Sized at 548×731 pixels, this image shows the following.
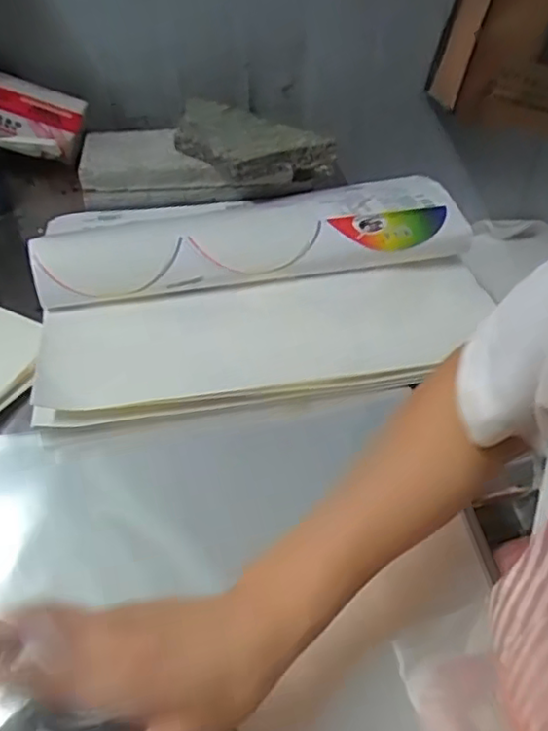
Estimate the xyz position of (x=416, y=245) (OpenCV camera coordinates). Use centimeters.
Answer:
(16.4, -13.8, 72.6)

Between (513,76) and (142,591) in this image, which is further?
(513,76)

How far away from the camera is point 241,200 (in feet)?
2.665

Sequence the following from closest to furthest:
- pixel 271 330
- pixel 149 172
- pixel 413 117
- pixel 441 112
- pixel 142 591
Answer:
pixel 142 591 < pixel 271 330 < pixel 149 172 < pixel 441 112 < pixel 413 117

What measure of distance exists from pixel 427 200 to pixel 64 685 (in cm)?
64.2

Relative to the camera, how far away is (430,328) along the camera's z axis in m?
0.715

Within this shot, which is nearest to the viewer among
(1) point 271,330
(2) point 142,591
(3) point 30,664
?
(3) point 30,664

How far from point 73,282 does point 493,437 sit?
461mm

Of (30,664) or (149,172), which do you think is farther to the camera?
(149,172)

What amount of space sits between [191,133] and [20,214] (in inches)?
9.51

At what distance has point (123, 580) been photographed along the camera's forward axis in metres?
0.562

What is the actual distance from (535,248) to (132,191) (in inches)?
30.18

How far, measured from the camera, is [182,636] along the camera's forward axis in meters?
0.310

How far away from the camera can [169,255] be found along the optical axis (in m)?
0.683

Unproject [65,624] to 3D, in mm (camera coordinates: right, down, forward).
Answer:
(-99, 123, 299)

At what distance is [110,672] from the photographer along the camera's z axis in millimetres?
289

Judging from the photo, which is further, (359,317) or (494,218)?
(494,218)

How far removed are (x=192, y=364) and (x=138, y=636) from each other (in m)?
0.414

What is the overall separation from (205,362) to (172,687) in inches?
16.92

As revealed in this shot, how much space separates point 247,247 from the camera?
706mm

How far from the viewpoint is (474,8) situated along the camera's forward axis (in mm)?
805

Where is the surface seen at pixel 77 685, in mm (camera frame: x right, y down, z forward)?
(-89, 144, 284)

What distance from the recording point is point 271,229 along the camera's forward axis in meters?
0.717
